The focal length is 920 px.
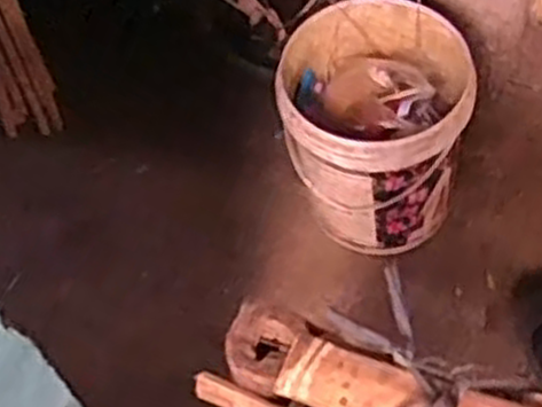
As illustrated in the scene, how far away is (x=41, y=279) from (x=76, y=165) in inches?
9.61

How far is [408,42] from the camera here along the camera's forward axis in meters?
1.533

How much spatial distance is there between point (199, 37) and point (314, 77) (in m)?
0.340

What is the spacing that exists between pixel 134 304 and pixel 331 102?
54.0cm

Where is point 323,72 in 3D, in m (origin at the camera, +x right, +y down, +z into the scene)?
(0.091, -0.225, 1.574)

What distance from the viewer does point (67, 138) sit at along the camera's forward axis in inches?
74.77

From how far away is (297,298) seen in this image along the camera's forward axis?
1780 mm

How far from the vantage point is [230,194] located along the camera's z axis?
1817mm

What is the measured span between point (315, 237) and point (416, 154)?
46.7cm

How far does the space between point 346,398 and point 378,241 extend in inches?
40.03

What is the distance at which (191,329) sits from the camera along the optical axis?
5.756 feet

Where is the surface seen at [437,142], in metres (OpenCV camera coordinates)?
(0.250, -0.091, 1.369)

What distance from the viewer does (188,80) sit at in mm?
1832

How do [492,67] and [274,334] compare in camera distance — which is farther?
[492,67]

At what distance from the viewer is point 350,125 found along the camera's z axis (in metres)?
1.436

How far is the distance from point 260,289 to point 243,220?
0.136m

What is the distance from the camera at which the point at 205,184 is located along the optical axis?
1818 mm

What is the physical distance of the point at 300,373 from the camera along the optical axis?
1.936ft

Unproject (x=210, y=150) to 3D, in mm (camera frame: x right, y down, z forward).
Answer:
(-119, -106, 1848)
